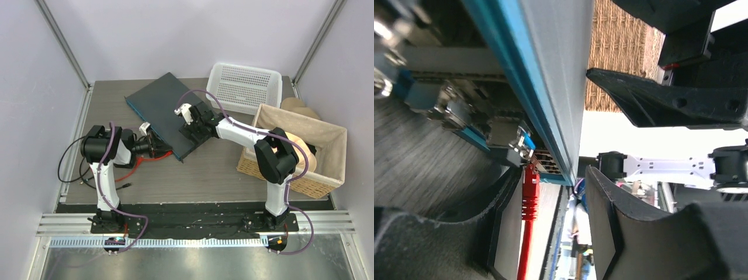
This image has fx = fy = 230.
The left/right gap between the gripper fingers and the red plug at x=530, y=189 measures 0.014m to the left.
